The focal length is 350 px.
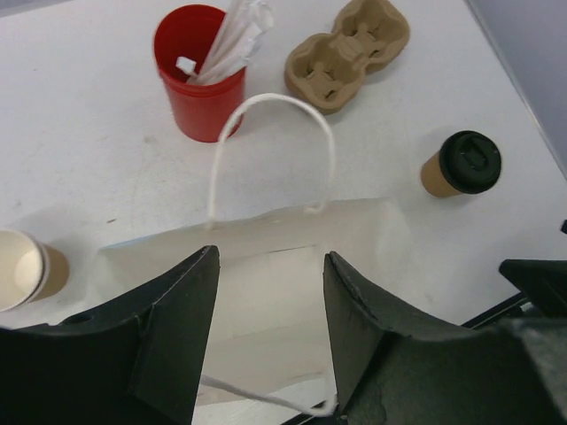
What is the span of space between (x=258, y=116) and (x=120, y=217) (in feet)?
0.827

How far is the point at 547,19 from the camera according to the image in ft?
1.916

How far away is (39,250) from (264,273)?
27.2 centimetres

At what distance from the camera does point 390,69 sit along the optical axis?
590mm

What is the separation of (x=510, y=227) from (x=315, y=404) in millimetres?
416

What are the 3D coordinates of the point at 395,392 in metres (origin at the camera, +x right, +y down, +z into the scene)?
(0.020, 0.030, 0.059)

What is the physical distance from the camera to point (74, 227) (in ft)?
1.558

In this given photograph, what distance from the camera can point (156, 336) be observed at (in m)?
0.080

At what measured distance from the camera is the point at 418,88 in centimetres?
59.1

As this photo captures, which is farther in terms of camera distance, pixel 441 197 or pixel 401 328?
pixel 441 197

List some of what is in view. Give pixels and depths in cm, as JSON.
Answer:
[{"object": "red cup", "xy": [199, 84], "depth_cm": 40.0}, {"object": "lidless cup", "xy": [27, 270], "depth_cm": 43.9}, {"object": "coffee", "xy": [461, 166], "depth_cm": 45.4}]

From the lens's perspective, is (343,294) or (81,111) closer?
(343,294)

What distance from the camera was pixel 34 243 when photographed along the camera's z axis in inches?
14.57

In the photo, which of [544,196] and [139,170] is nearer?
[139,170]

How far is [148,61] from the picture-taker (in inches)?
21.06

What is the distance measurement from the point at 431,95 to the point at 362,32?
157mm

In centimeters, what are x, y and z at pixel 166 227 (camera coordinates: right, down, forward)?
(-16.2, 1.5, 49.2)

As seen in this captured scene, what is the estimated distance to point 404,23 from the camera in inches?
20.92
